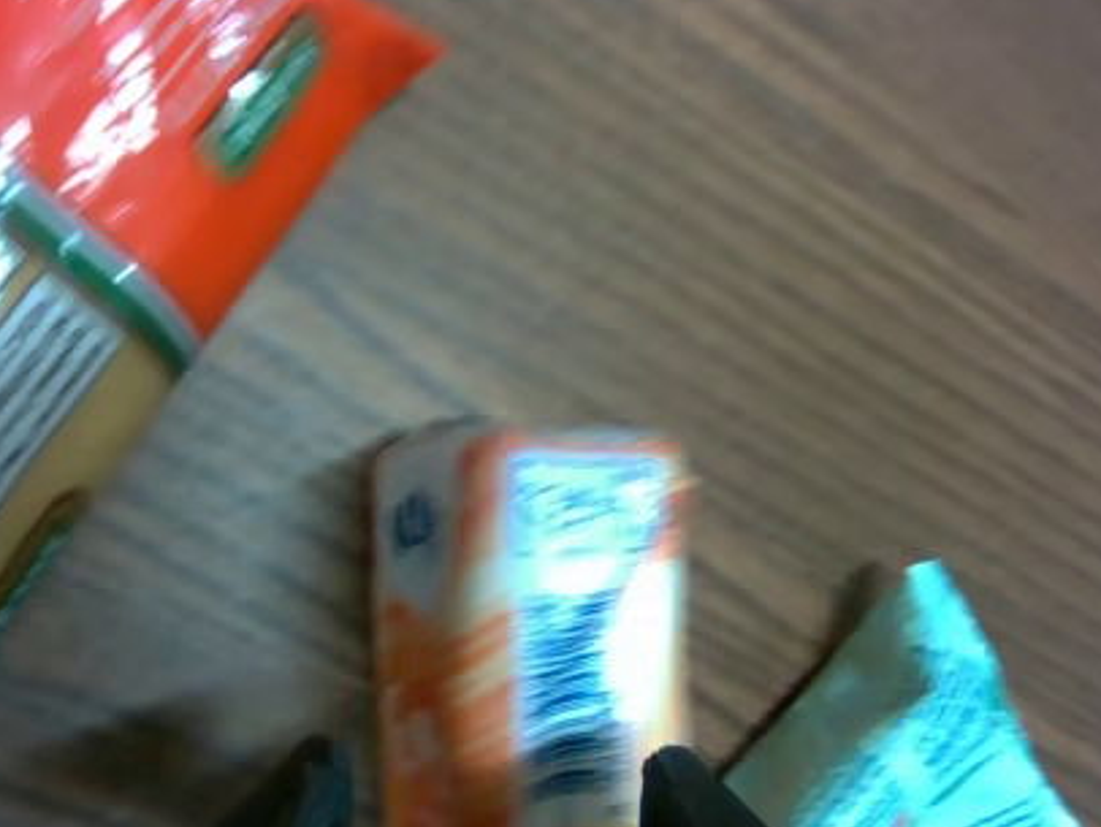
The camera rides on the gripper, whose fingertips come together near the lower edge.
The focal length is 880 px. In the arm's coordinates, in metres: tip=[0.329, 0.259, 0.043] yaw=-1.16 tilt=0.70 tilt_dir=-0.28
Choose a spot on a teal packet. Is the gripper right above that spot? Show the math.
Teal packet: at (890, 776)
Spot straight below the gripper: (471, 775)
Gap right in the picture ≈ 0.088 m
Gap up in the picture ≈ -0.013 m
Picture right, in the arm's axes = (cos(yaw), sin(yaw)) = (cos(-1.16), sin(-1.16)) = (0.399, -0.917)
Picture up, in the arm's axes = (-sin(yaw), cos(yaw)) = (0.917, 0.399)
Move = gap right × picture right + gap up × picture up = 0.088 × (0.399, -0.917) + (-0.013) × (0.917, 0.399) = (0.023, -0.086) m
Goal = tip + move = (0.329, 0.259) + (0.023, -0.086) = (0.352, 0.173) m
Length of the move = √(0.023² + (-0.086)²) = 0.089 m
Lined up (within 0.02 m)? 0.089 ≥ 0.02, so no
